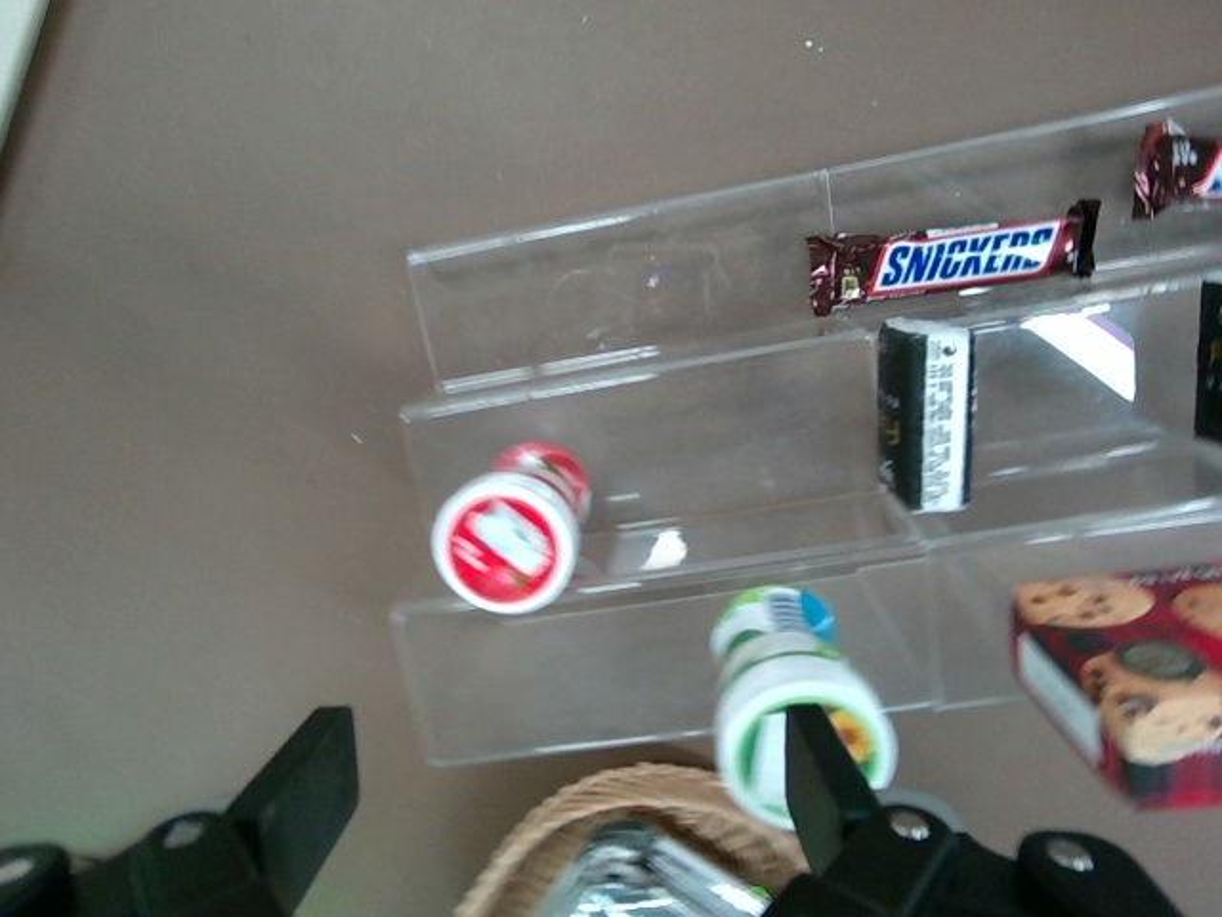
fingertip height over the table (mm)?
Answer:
~302 mm.
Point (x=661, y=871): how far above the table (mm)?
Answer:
~77 mm.
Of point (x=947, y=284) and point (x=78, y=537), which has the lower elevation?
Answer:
Point (x=78, y=537).
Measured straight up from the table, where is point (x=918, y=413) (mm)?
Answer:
~137 mm.
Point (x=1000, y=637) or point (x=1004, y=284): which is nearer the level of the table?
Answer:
Point (x=1004, y=284).
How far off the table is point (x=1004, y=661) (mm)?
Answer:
~144 mm.
